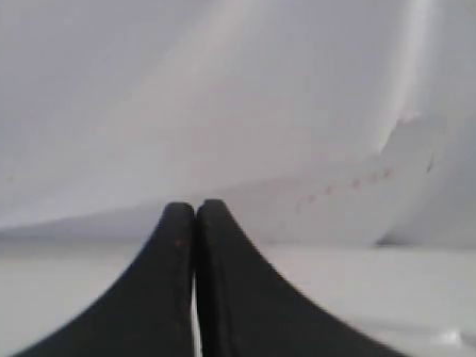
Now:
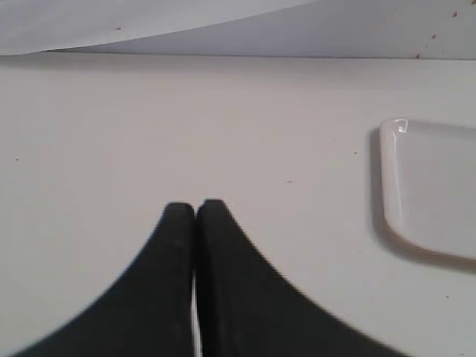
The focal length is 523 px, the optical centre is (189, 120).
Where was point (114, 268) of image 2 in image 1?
out of view
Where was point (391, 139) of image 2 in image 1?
hidden
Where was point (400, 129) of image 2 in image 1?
hidden
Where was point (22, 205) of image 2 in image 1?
out of view
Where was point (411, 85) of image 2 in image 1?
hidden
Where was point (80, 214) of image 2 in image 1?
out of view
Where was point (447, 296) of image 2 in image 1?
out of view
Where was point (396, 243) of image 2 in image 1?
out of view
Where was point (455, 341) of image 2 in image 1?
out of view
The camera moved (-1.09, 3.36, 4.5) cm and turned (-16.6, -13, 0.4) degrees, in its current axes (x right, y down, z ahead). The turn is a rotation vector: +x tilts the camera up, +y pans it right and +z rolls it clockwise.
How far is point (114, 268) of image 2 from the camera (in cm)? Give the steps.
In image 1: out of view, so can't triangulate
Estimated depth ≈ 36.6 cm
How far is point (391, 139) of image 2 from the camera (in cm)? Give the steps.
In image 1: hidden, so can't triangulate
Estimated depth ≈ 50.4 cm
